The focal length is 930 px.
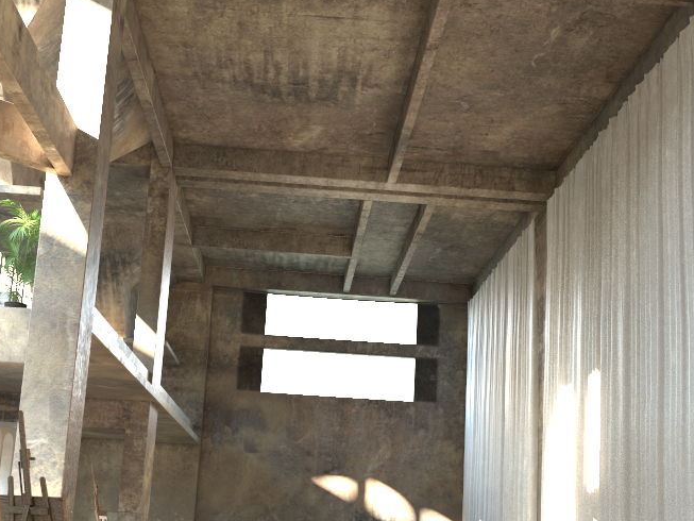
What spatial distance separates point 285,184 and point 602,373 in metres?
8.39

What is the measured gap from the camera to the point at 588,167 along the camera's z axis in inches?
691

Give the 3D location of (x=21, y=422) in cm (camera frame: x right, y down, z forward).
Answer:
(-224, 111, 631)

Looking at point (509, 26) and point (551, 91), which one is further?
point (551, 91)

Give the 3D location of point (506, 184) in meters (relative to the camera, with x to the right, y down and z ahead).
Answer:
(3.38, -1.58, 20.27)

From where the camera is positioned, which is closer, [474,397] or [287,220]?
[287,220]

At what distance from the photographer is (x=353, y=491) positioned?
27.4m

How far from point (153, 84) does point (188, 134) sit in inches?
99.4

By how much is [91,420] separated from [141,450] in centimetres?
117

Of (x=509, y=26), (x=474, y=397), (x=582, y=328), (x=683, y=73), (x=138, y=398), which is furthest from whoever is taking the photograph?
(x=474, y=397)

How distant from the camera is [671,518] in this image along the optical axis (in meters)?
12.1

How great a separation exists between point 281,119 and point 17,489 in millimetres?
9940

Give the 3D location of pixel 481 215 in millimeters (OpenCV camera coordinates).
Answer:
(3305, -1077, 23273)

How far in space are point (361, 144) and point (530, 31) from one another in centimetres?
521

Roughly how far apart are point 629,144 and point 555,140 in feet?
11.8

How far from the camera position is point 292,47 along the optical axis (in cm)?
1608

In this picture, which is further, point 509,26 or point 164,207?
point 164,207

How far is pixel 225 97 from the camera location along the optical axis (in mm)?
17935

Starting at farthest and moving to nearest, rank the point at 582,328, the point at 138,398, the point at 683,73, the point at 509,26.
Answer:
the point at 138,398
the point at 582,328
the point at 509,26
the point at 683,73

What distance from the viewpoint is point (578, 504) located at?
15916 mm

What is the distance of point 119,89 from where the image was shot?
56.6ft

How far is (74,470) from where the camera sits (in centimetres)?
1149

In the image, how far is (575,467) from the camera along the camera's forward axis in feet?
54.3
